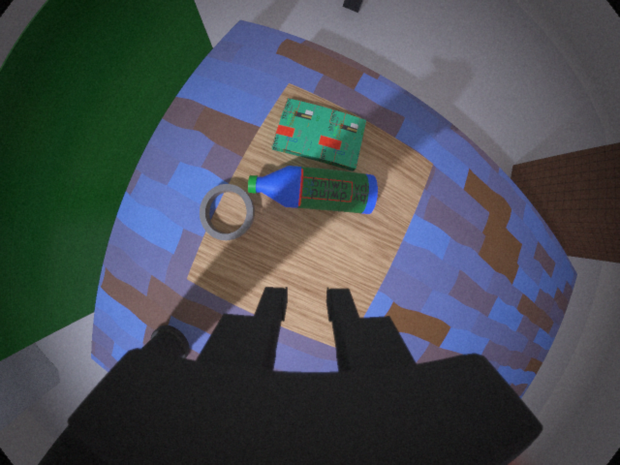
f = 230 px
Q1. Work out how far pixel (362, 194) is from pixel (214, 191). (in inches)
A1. 9.9 inches

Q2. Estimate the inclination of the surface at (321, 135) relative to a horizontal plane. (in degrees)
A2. 0 degrees

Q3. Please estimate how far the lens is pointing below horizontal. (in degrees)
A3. 84 degrees

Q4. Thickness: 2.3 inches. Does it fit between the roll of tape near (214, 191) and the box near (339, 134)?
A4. yes

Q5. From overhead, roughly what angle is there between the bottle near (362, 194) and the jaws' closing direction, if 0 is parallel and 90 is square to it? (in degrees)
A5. 3 degrees

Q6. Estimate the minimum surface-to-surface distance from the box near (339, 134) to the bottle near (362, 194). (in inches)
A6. 0.5 inches

